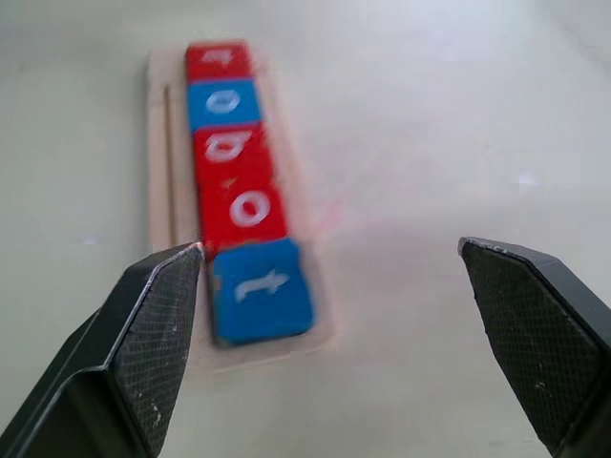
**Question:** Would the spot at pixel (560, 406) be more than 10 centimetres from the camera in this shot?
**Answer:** no

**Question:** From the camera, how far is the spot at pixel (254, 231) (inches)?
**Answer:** around 5.6 inches

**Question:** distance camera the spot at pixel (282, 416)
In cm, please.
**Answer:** around 11.4 centimetres

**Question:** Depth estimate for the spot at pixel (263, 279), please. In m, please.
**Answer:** around 0.132 metres

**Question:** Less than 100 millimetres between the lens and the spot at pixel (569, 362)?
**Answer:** yes

